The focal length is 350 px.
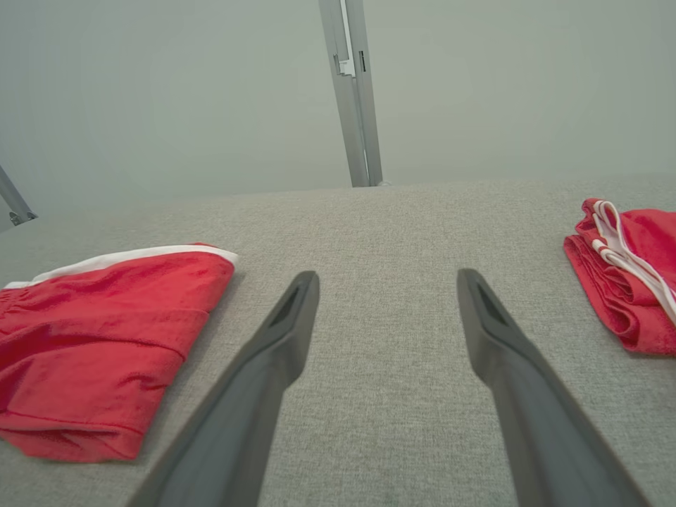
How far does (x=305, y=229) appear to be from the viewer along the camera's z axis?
1.207 feet

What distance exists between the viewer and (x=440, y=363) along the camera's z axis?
206 mm

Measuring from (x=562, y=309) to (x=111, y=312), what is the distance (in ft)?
0.999

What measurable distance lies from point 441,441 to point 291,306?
131 millimetres

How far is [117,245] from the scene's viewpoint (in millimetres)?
423

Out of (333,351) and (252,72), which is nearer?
(333,351)

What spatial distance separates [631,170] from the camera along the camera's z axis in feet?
2.085

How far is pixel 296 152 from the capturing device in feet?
2.551

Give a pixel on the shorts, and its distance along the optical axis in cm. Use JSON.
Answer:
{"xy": [80, 338], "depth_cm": 22.3}

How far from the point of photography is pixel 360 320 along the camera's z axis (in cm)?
24.5

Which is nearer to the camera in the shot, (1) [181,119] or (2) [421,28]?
(2) [421,28]

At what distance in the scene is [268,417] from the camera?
7.2 cm

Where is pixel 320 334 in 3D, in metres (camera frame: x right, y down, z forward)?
(-0.012, 0.056, 0.243)

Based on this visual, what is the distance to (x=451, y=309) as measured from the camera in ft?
0.777

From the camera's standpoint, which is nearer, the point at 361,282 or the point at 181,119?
the point at 361,282

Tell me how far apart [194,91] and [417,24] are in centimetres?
46.5

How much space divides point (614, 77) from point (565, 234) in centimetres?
50.2

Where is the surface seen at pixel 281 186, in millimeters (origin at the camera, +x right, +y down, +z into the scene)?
(-131, -156, 833)
